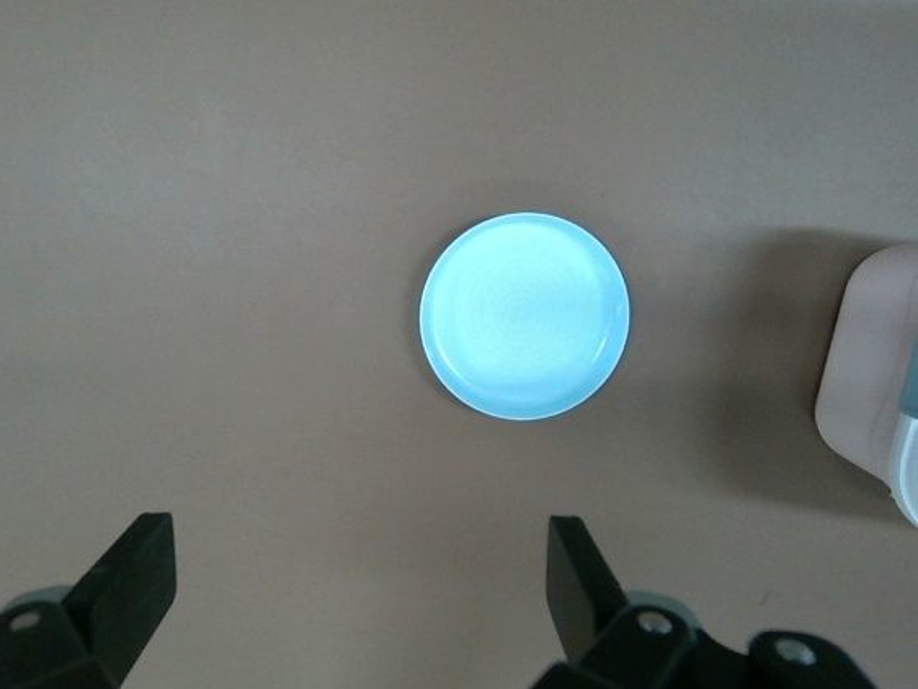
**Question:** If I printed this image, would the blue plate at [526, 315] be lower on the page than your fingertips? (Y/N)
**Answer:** N

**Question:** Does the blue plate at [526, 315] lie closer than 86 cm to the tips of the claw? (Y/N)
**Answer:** Y

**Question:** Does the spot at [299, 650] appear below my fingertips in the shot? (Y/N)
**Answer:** Y

